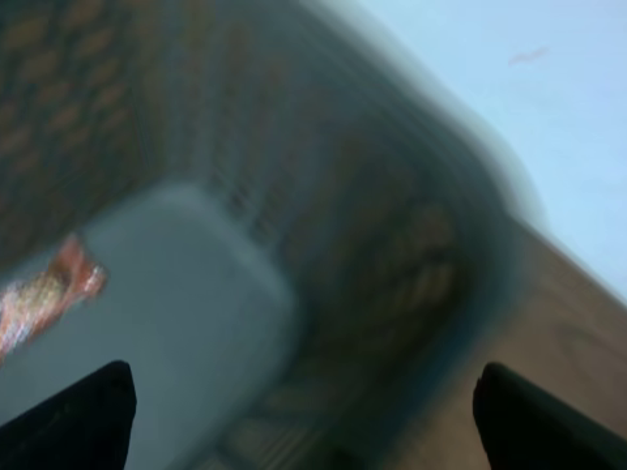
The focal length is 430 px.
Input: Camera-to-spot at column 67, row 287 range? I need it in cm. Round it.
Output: 35 cm
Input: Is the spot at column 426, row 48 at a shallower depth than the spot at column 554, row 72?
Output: no
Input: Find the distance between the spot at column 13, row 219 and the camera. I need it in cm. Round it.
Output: 32 cm
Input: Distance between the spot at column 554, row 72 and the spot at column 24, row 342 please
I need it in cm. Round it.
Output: 56 cm
